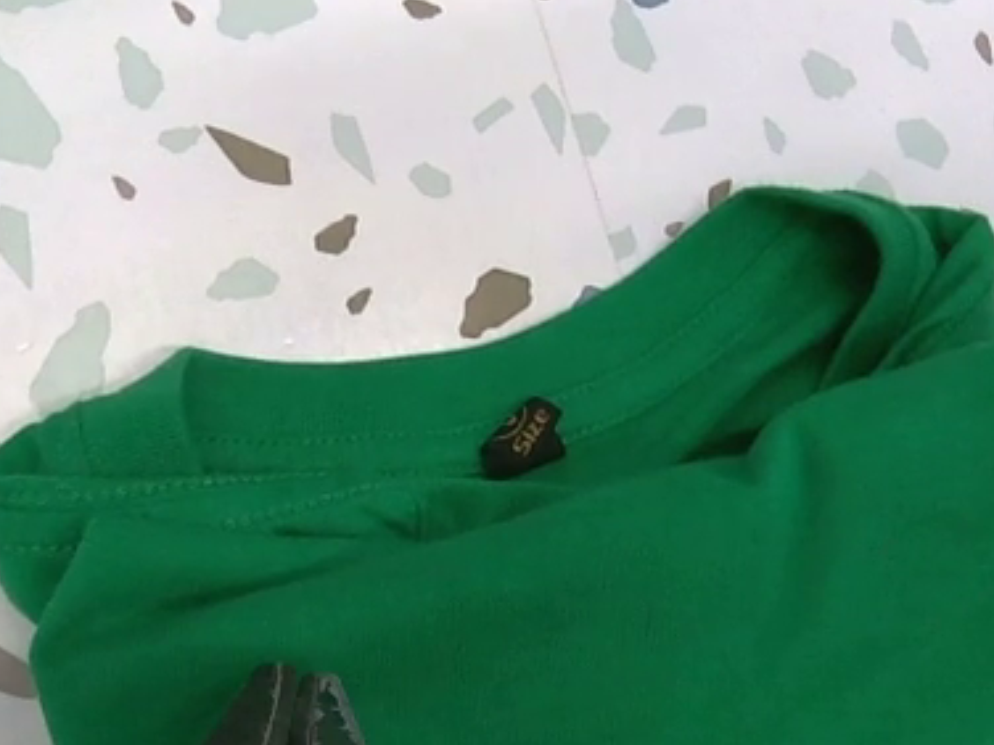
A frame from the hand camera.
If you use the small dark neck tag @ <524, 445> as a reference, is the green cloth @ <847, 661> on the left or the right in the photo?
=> right
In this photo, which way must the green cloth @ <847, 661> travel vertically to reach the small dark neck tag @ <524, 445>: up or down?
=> up
